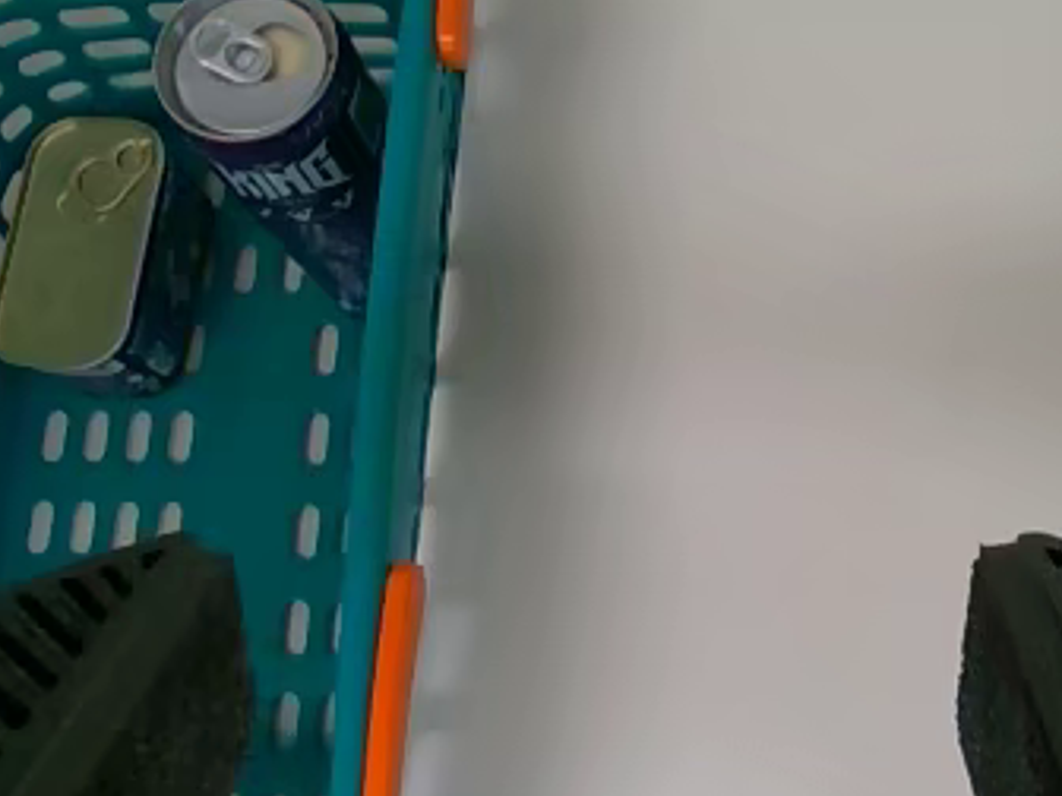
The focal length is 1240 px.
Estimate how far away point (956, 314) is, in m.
0.339
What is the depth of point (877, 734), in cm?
31.5
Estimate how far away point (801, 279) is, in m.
0.344
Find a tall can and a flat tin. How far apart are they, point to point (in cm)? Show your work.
Tall can: pixel (263, 64), depth ≈ 35.3 cm
Flat tin: pixel (80, 251), depth ≈ 45.7 cm
Difference in the image plane ≈ 11.0 cm
Depth difference = 45.7 - 35.3 = 10.4 cm
Distance = √(difference in the image plane² + depth difference²) = √(11.0² + 10.4²) = 15.1 cm
